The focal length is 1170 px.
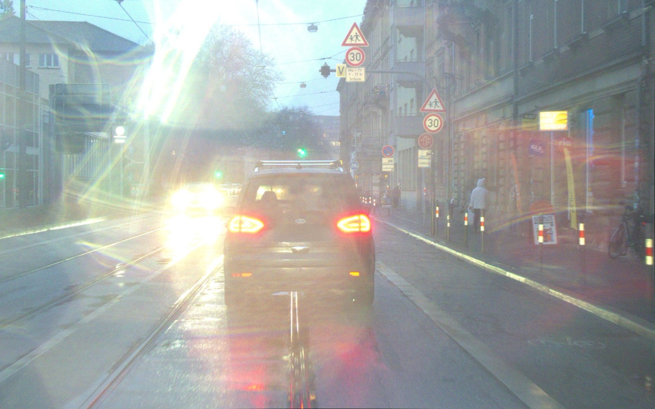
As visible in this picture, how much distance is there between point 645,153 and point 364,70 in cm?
1375

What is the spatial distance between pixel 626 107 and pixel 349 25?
12325 mm

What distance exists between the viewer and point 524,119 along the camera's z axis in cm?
3507

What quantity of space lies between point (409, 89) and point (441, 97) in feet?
3.30

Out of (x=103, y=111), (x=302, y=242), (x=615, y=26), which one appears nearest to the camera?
(x=302, y=242)

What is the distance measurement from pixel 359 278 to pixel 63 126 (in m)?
52.0

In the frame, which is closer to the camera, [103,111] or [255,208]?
[255,208]

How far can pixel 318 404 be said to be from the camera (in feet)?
43.0

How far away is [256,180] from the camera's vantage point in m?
13.2

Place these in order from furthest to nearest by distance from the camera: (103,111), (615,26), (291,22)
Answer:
(103,111), (291,22), (615,26)

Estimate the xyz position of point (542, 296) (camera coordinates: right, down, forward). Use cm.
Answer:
(314, 138, 1690)

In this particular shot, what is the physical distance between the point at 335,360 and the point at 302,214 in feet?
5.50

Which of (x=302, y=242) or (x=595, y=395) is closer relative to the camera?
(x=595, y=395)

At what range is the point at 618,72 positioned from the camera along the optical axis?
25.1 m

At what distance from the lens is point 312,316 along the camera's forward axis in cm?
1313

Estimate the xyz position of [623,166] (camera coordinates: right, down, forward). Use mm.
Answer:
(6302, -708, 24749)

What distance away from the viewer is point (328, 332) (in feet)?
43.0

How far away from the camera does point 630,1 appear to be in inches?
970

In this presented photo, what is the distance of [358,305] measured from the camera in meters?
13.1

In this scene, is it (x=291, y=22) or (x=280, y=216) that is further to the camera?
(x=291, y=22)

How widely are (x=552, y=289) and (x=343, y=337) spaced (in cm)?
491

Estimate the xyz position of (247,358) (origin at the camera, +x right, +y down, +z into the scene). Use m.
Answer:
(-0.88, 1.76, 13.07)

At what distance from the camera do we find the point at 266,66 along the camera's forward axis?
3521 centimetres
